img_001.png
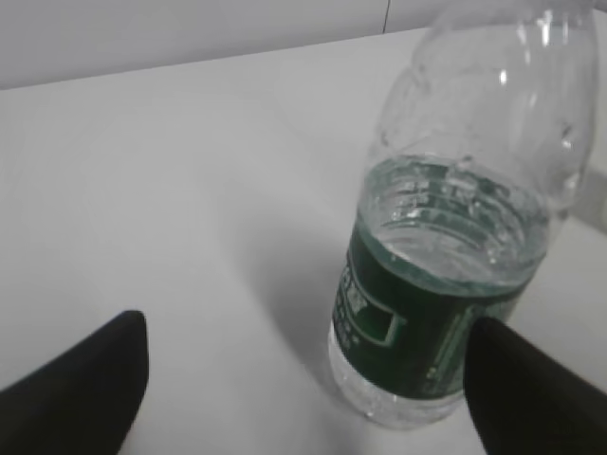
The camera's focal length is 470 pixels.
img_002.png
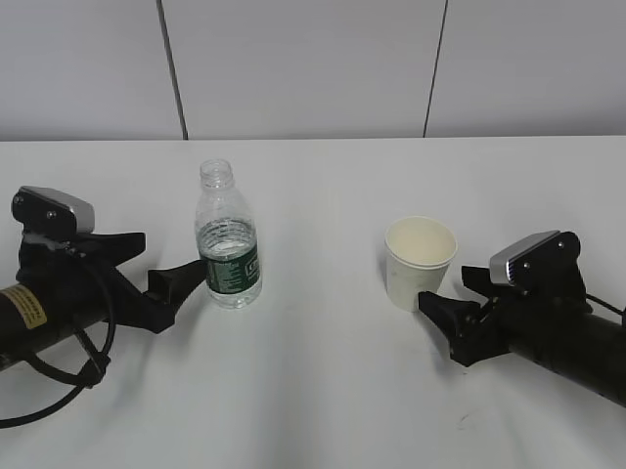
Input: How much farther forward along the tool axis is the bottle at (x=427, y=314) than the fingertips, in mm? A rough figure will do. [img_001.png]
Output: 13 millimeters
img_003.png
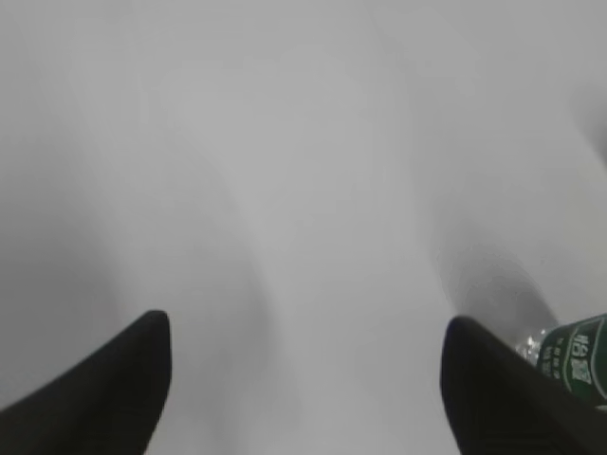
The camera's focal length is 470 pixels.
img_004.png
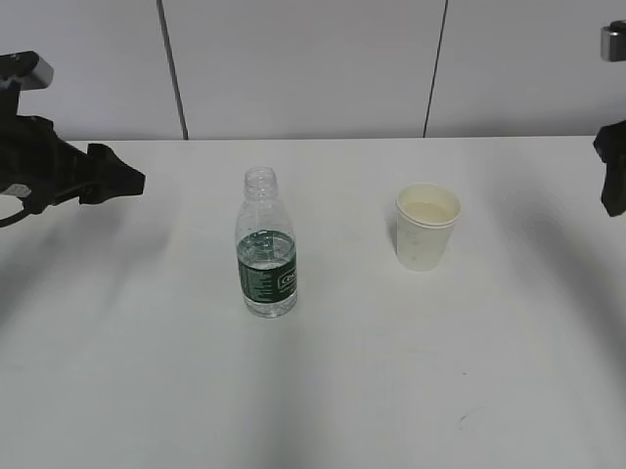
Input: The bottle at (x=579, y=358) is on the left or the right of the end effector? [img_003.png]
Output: Right
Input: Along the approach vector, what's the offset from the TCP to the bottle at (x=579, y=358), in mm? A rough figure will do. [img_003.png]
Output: 84 millimeters
